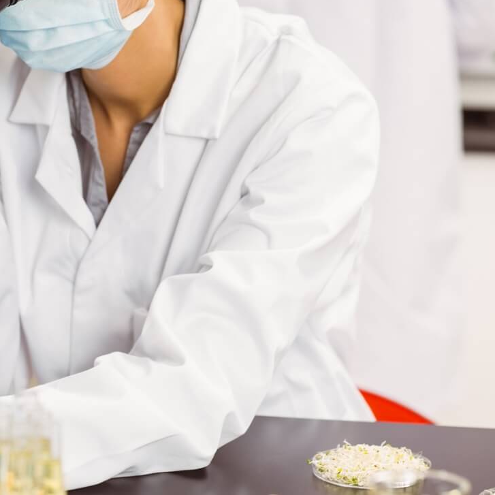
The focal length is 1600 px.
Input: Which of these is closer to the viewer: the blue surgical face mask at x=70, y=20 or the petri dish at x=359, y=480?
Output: The petri dish.
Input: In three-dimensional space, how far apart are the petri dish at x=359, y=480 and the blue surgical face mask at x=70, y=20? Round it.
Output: The distance is about 0.5 metres.
